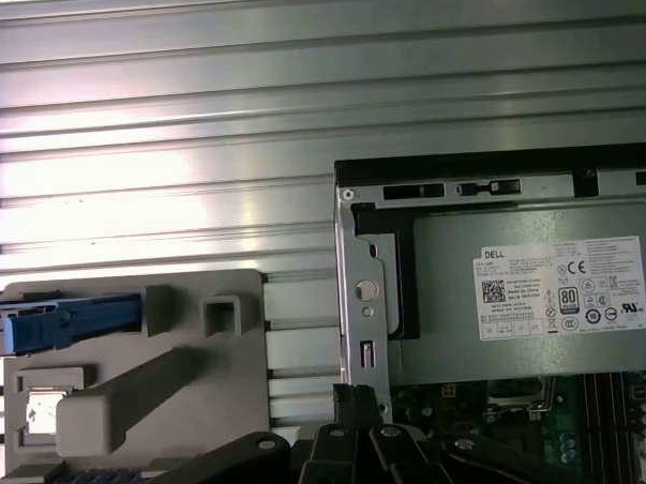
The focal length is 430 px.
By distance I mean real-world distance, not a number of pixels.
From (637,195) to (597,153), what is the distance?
2.9 cm

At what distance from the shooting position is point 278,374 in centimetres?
35.0

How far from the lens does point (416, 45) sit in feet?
1.186

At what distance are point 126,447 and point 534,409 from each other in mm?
324

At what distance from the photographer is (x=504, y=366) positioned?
190mm

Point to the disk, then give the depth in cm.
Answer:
(63,326), 22.4 cm

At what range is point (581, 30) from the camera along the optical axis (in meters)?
0.359

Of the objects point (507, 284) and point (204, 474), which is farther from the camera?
point (507, 284)

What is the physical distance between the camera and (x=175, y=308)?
349 mm

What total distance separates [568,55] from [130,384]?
0.418 metres

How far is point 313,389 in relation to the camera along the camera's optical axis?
348mm

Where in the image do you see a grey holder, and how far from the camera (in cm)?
(230, 387), 34.5 cm

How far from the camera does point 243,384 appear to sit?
34.5cm

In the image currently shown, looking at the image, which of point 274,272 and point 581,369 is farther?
point 274,272

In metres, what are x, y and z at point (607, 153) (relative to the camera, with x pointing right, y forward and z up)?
(0.125, 0.183, 0.039)

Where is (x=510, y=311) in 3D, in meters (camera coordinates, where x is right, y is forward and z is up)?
(0.085, 0.191, -0.031)

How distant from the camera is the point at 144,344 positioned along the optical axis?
346 mm

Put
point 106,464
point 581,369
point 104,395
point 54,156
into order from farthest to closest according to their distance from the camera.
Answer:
point 54,156 > point 106,464 > point 104,395 > point 581,369

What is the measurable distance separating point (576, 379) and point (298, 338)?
0.723 feet
